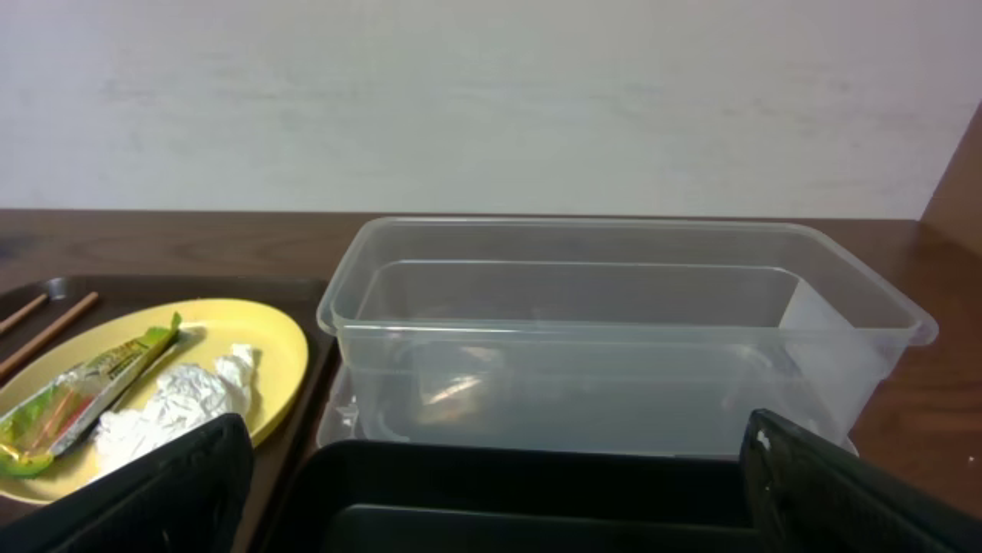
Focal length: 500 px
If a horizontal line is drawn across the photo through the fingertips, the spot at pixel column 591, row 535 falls below it.
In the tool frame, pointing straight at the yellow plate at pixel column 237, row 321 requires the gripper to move down.
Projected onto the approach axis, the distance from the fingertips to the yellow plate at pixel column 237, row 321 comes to 270 millimeters.
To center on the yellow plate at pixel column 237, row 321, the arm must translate left.
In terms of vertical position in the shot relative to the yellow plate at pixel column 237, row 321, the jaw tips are further down.
